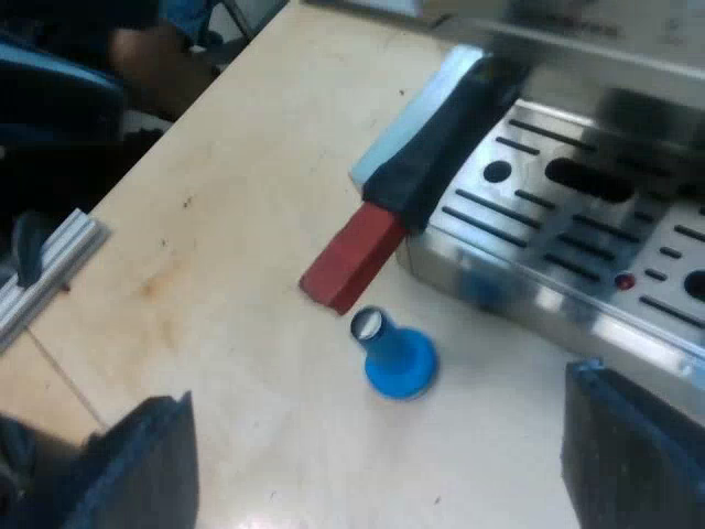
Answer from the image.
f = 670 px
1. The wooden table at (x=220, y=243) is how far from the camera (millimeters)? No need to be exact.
605 millimeters
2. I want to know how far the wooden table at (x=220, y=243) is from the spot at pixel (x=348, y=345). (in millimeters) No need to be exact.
179 millimeters
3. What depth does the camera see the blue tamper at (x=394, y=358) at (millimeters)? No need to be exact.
432 millimeters
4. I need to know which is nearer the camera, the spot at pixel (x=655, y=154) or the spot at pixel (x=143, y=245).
The spot at pixel (x=655, y=154)
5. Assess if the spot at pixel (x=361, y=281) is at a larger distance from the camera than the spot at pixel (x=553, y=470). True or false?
False
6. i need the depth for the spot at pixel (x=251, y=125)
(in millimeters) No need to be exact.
674 millimeters
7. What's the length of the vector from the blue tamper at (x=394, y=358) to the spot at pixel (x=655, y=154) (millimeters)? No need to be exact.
203 millimeters
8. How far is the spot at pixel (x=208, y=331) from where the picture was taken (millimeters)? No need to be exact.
557 millimeters
